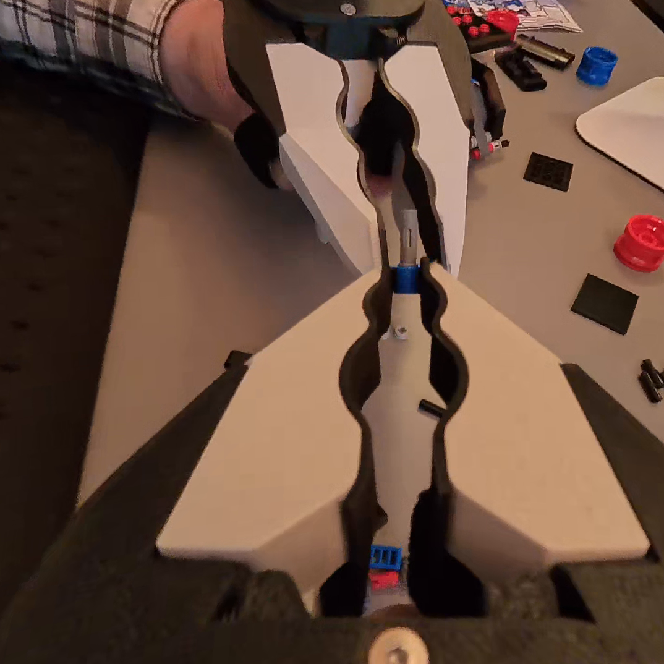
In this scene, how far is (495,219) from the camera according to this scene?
0.308m

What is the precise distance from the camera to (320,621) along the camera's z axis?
0.180 ft

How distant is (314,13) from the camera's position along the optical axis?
0.606ft

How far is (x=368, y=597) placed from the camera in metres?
0.189

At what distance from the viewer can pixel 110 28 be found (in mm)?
293

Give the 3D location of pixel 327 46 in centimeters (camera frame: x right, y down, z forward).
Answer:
(0.1, -11.3, 19.6)

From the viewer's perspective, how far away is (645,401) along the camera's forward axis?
0.231 meters

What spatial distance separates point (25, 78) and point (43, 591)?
380mm

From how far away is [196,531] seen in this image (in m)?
0.070

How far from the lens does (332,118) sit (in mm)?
172

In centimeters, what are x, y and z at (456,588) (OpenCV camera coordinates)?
(5.0, 9.8, 18.9)

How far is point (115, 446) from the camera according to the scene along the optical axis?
0.227m

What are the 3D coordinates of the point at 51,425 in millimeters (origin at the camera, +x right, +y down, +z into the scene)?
(-107, 36, 218)
